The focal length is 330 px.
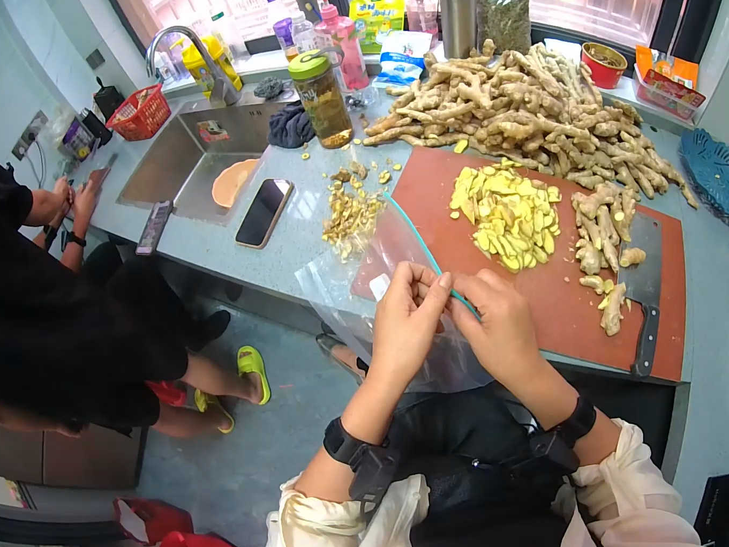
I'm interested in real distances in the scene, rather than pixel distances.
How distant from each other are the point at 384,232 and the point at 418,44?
1.718 ft

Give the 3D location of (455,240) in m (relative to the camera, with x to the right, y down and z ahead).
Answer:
(0.135, -0.049, 0.478)

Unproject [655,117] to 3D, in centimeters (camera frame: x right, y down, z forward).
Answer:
(66.8, -36.8, 47.1)

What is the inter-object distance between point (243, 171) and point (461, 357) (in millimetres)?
835

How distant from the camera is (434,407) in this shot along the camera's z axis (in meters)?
0.51

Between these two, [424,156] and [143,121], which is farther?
[143,121]

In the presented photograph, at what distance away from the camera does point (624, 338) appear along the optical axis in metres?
0.35

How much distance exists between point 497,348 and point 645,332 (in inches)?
10.40

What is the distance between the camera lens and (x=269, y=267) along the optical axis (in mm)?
553

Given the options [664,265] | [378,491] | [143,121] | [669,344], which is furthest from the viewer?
[143,121]

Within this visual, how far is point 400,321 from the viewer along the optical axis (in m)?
0.31

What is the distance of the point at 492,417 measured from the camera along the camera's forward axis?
0.47 meters

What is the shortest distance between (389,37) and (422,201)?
0.49 meters

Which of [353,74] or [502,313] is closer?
[502,313]

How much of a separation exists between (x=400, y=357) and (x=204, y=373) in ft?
3.03

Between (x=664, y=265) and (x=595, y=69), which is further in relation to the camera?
(x=595, y=69)

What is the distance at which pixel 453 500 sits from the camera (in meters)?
0.38

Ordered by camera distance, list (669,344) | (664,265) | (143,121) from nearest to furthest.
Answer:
(669,344) → (664,265) → (143,121)

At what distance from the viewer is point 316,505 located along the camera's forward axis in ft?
0.93

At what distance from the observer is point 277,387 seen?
4.177 feet

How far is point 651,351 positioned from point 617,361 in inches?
2.21

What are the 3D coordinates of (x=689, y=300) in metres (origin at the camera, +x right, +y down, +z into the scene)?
(0.523, 0.049, 0.333)

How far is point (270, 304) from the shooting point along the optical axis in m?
1.38
